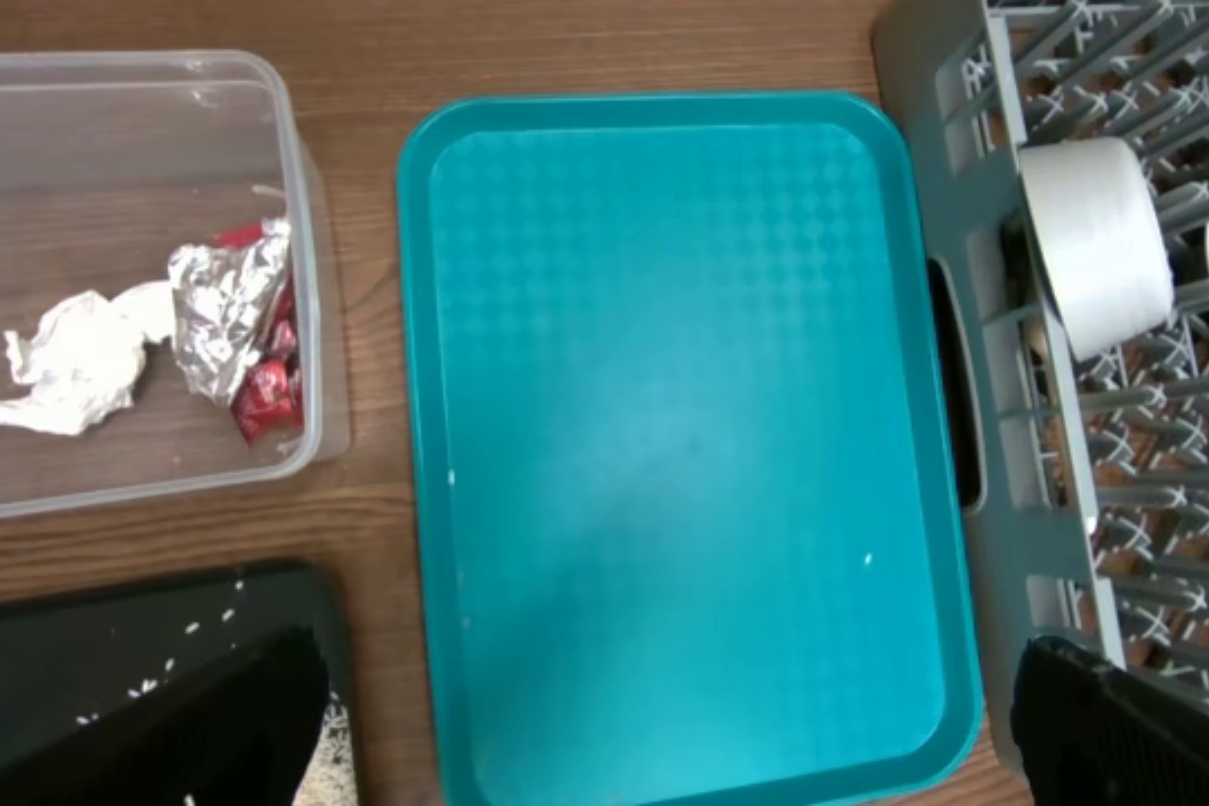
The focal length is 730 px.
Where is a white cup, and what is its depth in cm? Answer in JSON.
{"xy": [1084, 186], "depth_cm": 33.9}
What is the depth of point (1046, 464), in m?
0.373
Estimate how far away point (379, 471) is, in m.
0.393
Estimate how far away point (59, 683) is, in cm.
35.5
